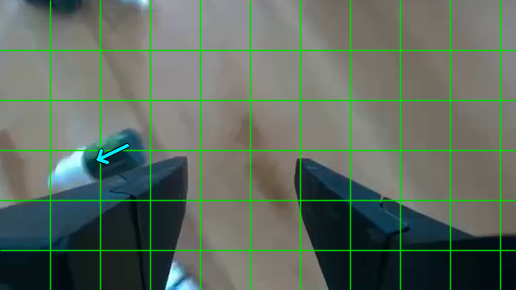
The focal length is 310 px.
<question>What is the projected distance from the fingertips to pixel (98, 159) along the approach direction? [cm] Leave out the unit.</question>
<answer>3.5</answer>
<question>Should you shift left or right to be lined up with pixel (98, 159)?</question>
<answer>left</answer>
